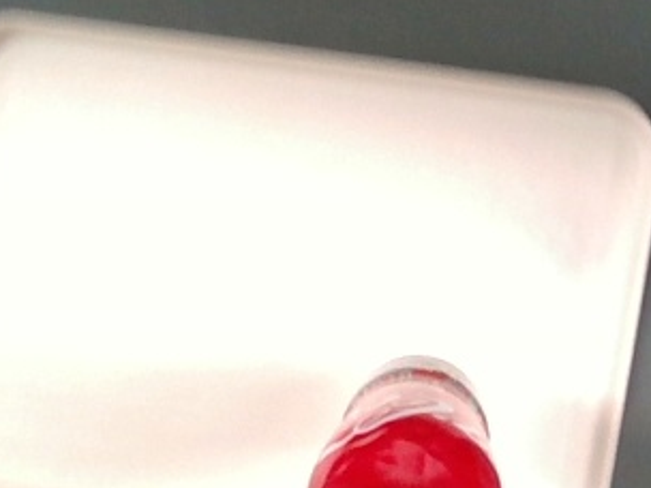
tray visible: yes
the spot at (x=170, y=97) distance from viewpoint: 46.4 centimeters
